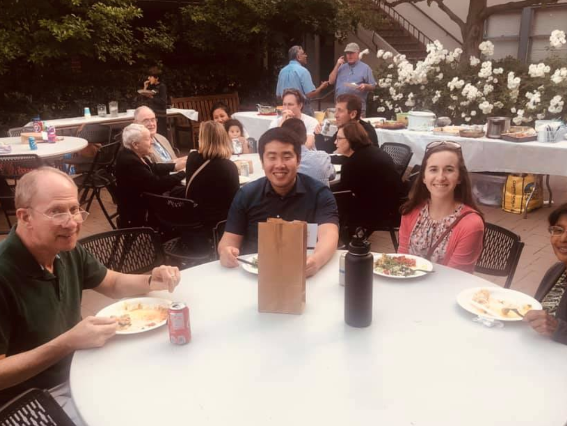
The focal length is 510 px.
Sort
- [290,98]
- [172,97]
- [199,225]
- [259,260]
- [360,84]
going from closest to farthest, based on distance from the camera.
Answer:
[259,260], [199,225], [290,98], [360,84], [172,97]

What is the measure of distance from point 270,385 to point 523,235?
445 cm

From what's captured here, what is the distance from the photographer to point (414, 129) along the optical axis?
6452mm

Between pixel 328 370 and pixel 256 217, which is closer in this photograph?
pixel 328 370

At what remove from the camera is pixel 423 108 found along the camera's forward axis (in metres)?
7.48

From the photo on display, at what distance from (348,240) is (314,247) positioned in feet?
5.50

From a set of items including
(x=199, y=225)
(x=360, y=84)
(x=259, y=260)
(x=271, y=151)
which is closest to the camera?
(x=259, y=260)

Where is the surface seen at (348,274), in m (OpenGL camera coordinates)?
(0.21, -0.20, -1.62)

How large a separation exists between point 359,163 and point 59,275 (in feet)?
8.36

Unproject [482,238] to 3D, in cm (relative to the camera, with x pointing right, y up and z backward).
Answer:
(96, -12, -244)

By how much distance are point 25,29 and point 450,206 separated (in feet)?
29.4

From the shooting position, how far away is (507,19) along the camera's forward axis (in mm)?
14135

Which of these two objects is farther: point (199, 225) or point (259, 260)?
point (199, 225)

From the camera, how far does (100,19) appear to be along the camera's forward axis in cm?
937

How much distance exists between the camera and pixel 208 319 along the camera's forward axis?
5.75 feet

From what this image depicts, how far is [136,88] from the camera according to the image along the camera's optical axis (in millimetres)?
10814

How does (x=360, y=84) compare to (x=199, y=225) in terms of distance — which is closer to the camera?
(x=199, y=225)

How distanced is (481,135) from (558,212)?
425 centimetres

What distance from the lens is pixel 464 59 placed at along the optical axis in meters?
8.53

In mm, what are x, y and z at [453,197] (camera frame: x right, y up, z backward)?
(846, 77, -2536)

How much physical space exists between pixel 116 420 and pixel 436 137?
5484 mm

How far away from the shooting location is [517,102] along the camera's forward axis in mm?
6496

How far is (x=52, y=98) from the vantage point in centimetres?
972
